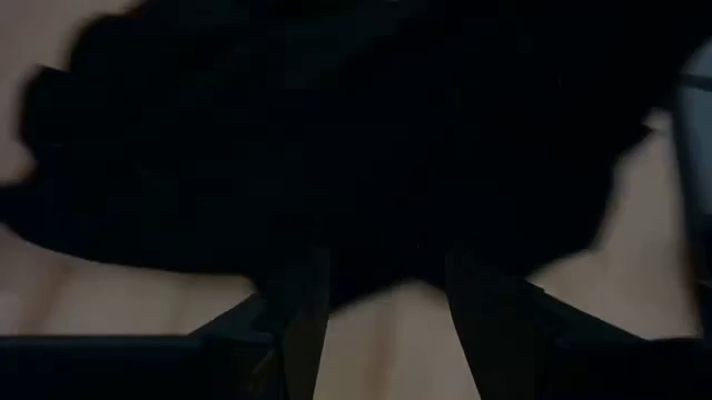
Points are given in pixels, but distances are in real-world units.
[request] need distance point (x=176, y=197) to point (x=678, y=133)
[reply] 39.8 cm.
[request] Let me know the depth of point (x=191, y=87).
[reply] 28.1 cm.
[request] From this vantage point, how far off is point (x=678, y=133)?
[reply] 29.6 cm.
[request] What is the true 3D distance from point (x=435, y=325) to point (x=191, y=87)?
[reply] 25.2 cm.
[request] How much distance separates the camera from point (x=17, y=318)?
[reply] 21.7 cm.
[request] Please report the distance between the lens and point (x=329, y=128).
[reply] 27.6 cm.
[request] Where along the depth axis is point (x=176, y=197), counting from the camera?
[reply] 24.8 cm.
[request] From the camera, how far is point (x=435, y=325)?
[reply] 22.9 cm.
